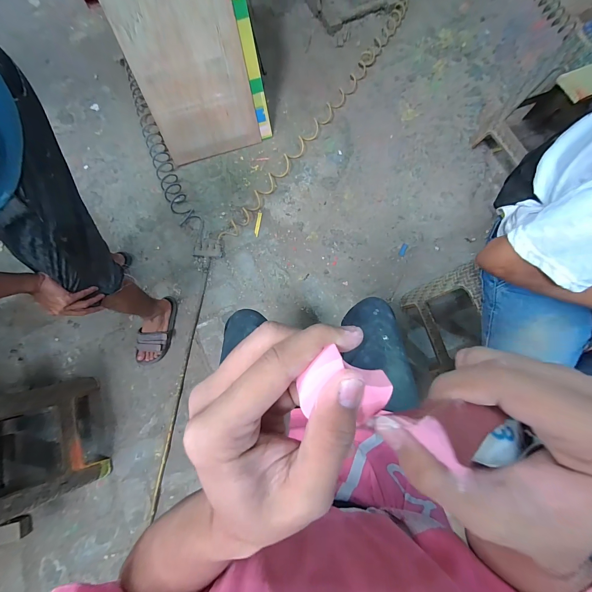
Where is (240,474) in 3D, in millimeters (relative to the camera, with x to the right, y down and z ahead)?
(-23, 74, 114)

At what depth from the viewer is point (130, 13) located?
90.5 cm

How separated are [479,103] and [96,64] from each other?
195.4 centimetres

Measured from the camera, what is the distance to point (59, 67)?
1.42 m

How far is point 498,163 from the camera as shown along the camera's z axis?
4.274ft

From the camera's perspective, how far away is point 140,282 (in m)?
1.15

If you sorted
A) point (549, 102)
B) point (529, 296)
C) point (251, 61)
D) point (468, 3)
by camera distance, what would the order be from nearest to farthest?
point (529, 296) < point (251, 61) < point (549, 102) < point (468, 3)

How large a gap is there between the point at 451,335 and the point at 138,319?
1288mm

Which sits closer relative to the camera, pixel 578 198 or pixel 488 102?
pixel 578 198

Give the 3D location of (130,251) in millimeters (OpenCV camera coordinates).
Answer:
(-711, -192, 1189)

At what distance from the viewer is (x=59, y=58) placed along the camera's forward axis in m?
1.43

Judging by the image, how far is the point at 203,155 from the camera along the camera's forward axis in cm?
127.3

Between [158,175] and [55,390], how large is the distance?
917 mm

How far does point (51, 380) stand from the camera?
1.13 m

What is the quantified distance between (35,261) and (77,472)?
76.2 centimetres

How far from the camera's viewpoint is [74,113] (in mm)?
1357

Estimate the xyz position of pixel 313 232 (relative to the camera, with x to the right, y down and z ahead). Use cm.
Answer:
(7.9, -28.3, 123.2)

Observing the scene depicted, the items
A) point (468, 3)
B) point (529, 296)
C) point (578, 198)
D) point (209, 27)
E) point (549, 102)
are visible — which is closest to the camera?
point (578, 198)

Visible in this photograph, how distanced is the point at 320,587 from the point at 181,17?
56.89 inches

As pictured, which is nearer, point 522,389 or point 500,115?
point 522,389

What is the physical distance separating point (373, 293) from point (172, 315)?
82.4 cm

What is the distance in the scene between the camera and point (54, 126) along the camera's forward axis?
4.349 ft

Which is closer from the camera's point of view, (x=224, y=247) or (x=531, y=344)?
(x=531, y=344)
